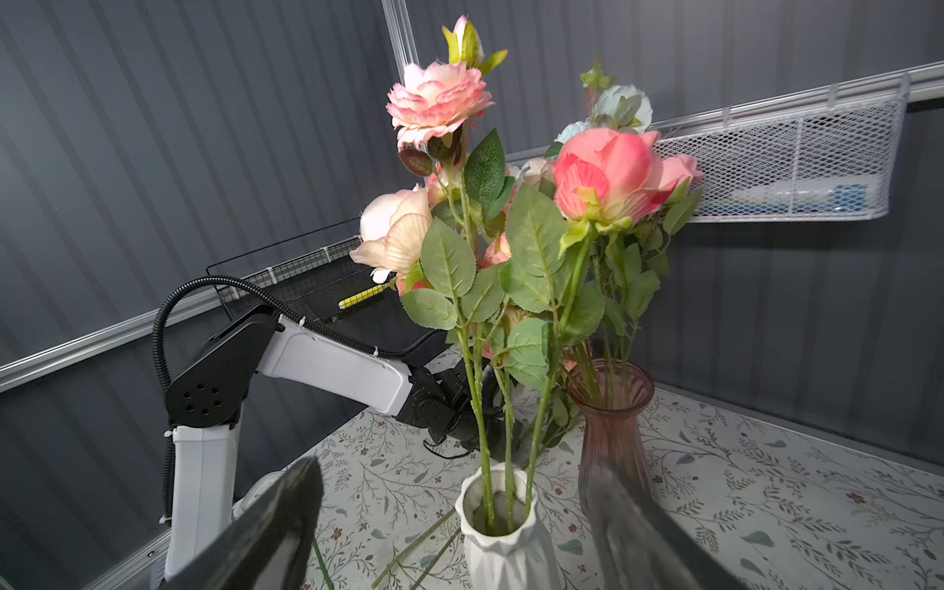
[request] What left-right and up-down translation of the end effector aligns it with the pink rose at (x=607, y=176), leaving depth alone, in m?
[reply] right by 0.101, up by 0.052
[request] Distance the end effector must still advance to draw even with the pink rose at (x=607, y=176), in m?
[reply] 0.157
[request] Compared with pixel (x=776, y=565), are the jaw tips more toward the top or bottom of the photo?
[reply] top
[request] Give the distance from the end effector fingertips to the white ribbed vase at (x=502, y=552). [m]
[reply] 0.218
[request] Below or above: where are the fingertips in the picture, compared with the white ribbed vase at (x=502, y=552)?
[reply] above
